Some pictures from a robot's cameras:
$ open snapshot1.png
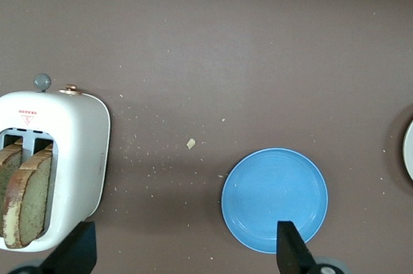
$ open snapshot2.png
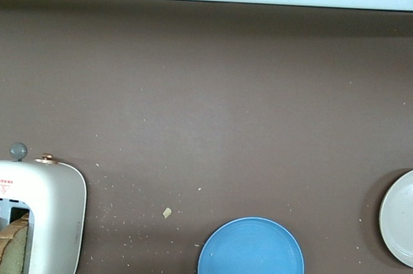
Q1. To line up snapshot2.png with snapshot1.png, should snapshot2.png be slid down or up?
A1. up

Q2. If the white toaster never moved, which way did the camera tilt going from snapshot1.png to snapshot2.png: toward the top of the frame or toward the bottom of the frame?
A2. toward the top of the frame

